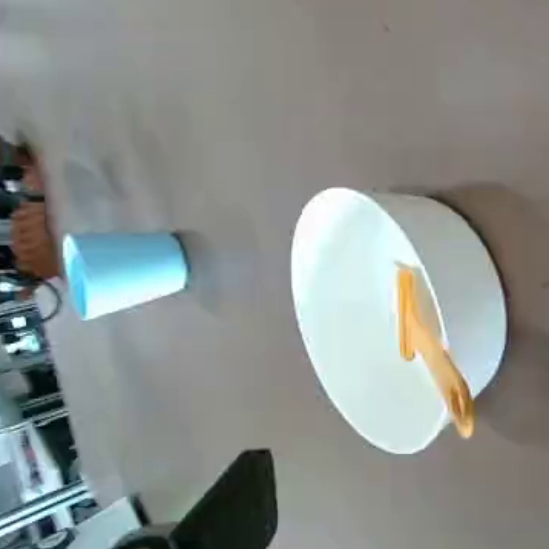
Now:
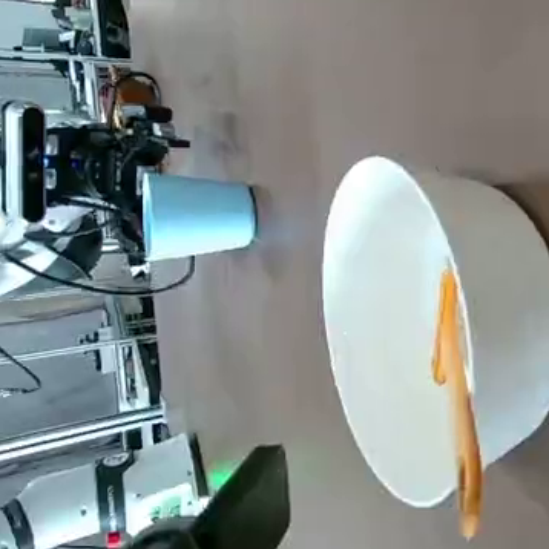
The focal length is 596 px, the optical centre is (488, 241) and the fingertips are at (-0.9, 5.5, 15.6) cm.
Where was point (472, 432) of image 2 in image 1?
[457, 370]
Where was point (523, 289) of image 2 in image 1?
[469, 269]
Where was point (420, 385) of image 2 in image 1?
[393, 364]
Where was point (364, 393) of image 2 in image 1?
[344, 380]
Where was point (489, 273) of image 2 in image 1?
[445, 262]
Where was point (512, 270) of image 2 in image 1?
[459, 257]
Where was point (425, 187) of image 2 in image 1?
[385, 205]
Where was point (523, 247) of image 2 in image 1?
[463, 239]
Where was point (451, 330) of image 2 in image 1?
[416, 316]
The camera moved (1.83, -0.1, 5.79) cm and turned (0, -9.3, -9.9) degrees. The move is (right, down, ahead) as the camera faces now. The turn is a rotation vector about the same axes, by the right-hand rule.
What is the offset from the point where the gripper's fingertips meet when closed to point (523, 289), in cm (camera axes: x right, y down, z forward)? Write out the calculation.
Same point in image 1: (469, 269)
Lens distortion: small
Corrected for the turn = (469, 269) rotated by (0, 9.3, 9.9) degrees = (561, 274)
Shift in x = 561 − 523 = 38 px
Pixels from centre = 561 − 488 = 73 px
Depth = (focal length × move right − pixels from centre × move ahead) ÷ shift = (596 × 1.83 − 73 × 5.79) ÷ 38 = (1090.68 − 422.67) ÷ 38 = 668.01 ÷ 38 = 17.6 cm
Right of the camera = (x − centre x) × depth ÷ focal length = (523 − 488) × 17.6 ÷ 596 = 1.0 cm
Down from the camera = (y − centre y) × depth ÷ focal length = (289 − 241) × 17.6 ÷ 596 = 1.4 cm
Offset = (right, down, depth) − fingertips = (1.0, 1.4, 17.6) − (-0.9, 5.5, 15.6) = (1.9, -4.1, 2.0) cm
Between the fingers? no
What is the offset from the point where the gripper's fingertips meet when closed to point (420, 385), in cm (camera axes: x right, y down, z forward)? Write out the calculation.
Same point in image 1: (393, 364)
Lens distortion: small
Corrected for the turn = (393, 364) rotated by (0, 9.3, 9.9) degrees = (471, 353)
Shift in x = 471 − 420 = 51 px
Pixels from centre = 471 − 488 = -17 px
Depth = (focal length × move right − pixels from centre × move ahead) ÷ shift = (596 × 1.83 − (-17) × 5.79) ÷ 51 = (1090.68 − (-98.43)) ÷ 51 = 1189.11 ÷ 51 = 23.3 cm
Right of the camera = (x − centre x) × depth ÷ focal length = (420 − 488) × 23.3 ÷ 596 = -2.7 cm
Down from the camera = (y − centre y) × depth ÷ focal length = (385 − 241) × 23.3 ÷ 596 = 5.6 cm
Offset = (right, down, depth) − fingertips = (-2.7, 5.6, 23.3) − (-0.9, 5.5, 15.6) = (-1.8, 0.1, 7.7) cm
Between the fingers? no
